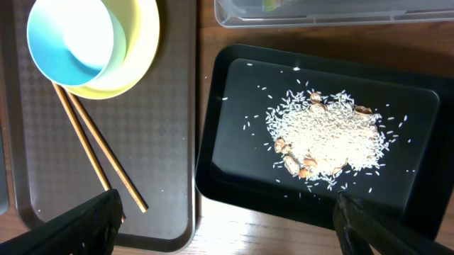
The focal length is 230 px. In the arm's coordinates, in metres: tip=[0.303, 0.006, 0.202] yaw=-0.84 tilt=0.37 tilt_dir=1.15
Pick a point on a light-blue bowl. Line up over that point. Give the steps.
Light-blue bowl: at (76, 41)
Going straight down, the gripper lands at: (250, 138)
Offset right in the picture: about -0.248 m
Offset up in the picture: about 0.134 m
Picture right, in the arm's axes = (cos(yaw), sin(yaw)) = (cos(-0.84), sin(-0.84)) = (0.667, -0.745)
Picture up, in the arm's axes = (-sin(yaw), cos(yaw)) = (0.745, 0.667)
Move = offset right * picture right + offset up * picture up = -0.248 * (0.667, -0.745) + 0.134 * (0.745, 0.667) = (-0.066, 0.274) m
New position = tip + move = (0.303, 0.006) + (-0.066, 0.274) = (0.237, 0.280) m
Length of the move = sqrt((-0.066)^2 + 0.274^2) = 0.282 m
Lined up already (within 0.02 m)? 0.282 >= 0.02, so no
